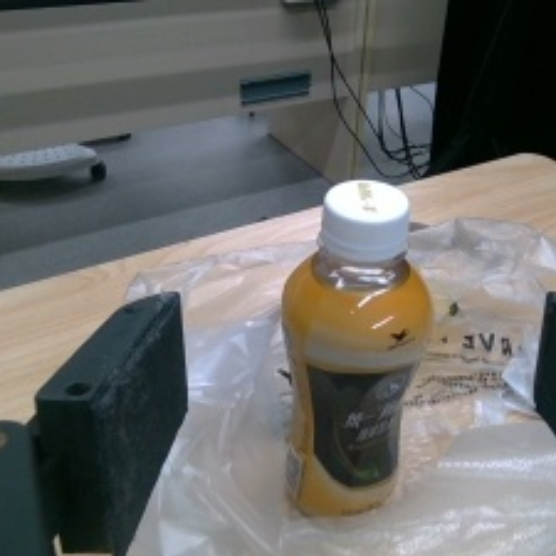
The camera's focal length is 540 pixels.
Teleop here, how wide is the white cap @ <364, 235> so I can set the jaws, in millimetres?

29 millimetres.

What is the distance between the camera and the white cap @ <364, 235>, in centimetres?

17.5 centimetres.

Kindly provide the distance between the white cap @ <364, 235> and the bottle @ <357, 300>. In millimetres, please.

24 millimetres.

